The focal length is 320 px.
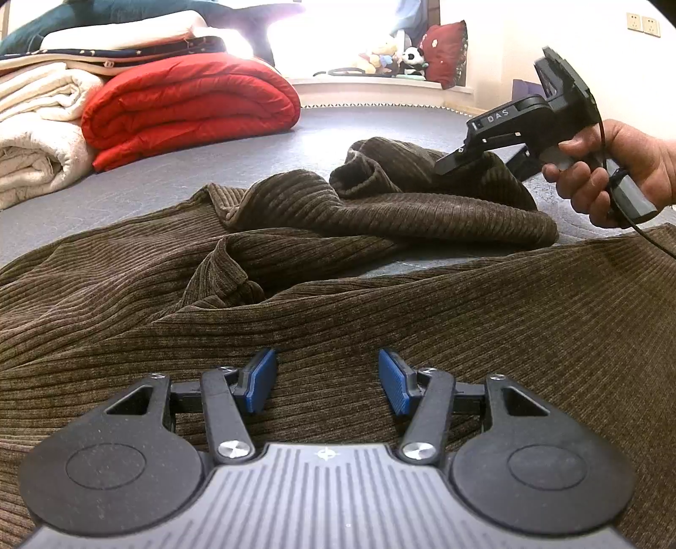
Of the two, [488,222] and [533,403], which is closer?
[533,403]

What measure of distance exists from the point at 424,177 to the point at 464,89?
60.99 inches

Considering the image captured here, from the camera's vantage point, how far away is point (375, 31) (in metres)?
1.40

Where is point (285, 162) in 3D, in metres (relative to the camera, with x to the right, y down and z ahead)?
(-0.086, -0.205, 0.501)

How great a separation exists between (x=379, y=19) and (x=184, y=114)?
4.792 ft

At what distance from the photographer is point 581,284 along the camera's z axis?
0.19m

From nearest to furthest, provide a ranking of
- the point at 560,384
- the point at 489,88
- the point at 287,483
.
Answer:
the point at 287,483, the point at 560,384, the point at 489,88

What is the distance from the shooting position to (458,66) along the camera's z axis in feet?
4.17

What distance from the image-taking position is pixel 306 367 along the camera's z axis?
138 millimetres

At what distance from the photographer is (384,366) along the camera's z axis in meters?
0.13

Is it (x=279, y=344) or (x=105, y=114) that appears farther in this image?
(x=105, y=114)

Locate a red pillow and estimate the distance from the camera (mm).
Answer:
[444, 55], 1263 mm

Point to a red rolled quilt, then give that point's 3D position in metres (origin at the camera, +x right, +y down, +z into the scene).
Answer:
[190, 106], at (-0.384, -0.470, 0.675)

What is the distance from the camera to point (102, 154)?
65.5 centimetres

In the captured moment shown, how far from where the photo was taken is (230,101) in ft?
2.32

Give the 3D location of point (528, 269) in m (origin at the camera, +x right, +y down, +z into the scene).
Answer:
(0.132, -0.010, 0.190)

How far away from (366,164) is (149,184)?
423 millimetres

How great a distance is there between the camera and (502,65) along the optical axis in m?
1.16

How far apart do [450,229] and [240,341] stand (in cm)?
17.8
